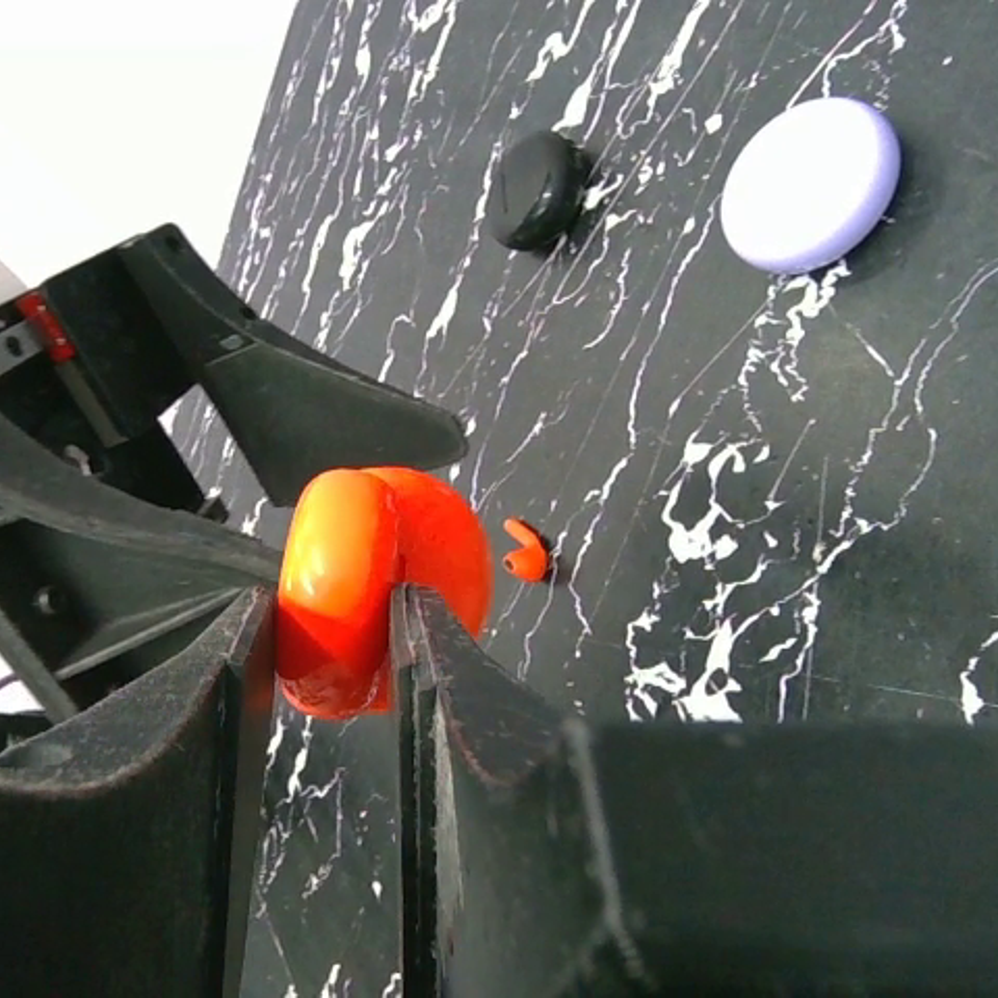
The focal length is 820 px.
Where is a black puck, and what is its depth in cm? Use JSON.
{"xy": [537, 188], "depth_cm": 33.1}
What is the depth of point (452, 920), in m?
0.066
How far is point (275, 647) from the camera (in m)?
0.138
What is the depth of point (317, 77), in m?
0.602
